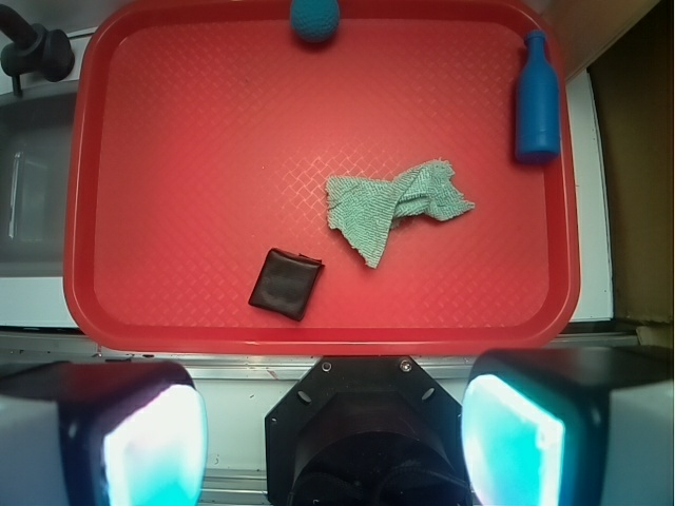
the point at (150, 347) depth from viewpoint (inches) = 10.7
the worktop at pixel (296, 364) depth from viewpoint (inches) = 11.1
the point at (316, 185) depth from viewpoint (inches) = 11.4
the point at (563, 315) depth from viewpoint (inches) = 10.6
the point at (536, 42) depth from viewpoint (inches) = 10.7
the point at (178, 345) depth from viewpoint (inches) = 10.6
